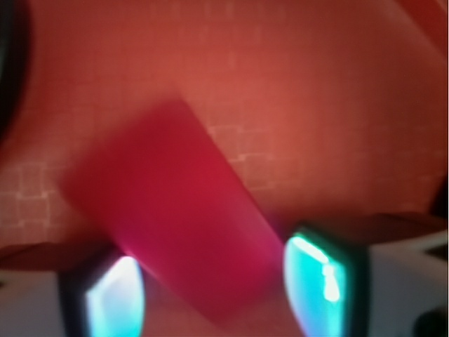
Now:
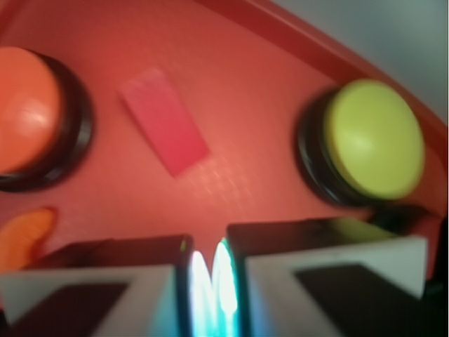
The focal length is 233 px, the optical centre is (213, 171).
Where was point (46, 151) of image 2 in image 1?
out of view
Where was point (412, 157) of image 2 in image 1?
out of view
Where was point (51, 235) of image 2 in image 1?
out of view
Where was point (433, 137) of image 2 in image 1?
out of view
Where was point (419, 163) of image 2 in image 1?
out of view
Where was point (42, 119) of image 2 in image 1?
out of view
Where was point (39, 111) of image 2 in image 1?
out of view
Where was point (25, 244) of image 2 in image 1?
out of view
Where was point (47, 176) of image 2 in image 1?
out of view
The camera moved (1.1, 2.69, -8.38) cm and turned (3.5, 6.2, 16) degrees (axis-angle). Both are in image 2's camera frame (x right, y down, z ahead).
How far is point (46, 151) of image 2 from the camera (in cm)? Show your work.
Match in image 1: out of view, so can't triangulate
Depth ≈ 11.4 cm
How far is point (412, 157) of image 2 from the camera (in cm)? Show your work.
Match in image 1: out of view, so can't triangulate
Depth ≈ 13.5 cm
